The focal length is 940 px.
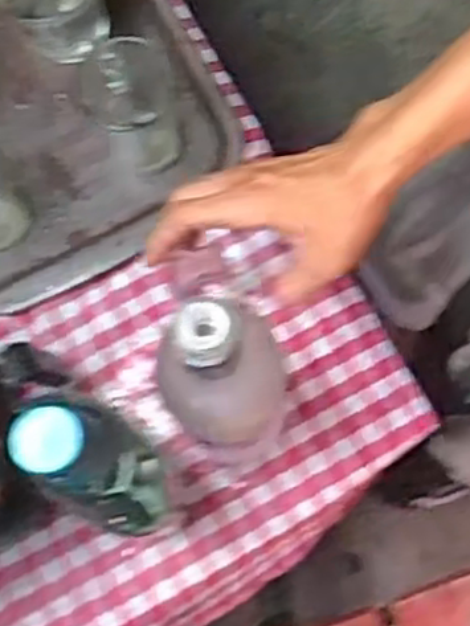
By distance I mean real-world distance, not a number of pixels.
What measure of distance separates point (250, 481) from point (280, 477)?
0.070ft

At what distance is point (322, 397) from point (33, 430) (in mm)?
323

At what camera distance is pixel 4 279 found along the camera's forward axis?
0.733 m

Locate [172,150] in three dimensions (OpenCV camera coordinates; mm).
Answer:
(-50, -132, 750)

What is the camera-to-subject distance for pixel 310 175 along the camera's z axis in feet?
1.714

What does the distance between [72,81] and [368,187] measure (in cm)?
35.2

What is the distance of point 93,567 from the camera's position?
0.694 metres

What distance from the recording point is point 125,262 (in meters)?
0.729

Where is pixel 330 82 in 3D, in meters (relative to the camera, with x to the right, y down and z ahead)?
(0.151, -0.364, 1.459)

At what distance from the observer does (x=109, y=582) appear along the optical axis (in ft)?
2.268

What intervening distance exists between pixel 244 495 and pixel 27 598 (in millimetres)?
168

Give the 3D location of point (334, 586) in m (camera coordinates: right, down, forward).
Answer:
(0.132, 0.362, 1.325)

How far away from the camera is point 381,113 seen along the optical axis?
1.695 ft

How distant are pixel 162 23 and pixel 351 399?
13.66 inches

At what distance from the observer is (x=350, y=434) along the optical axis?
2.329 feet

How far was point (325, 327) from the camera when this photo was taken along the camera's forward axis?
28.55 inches

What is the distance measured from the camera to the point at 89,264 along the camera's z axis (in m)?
0.732

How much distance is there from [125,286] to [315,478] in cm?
20.0
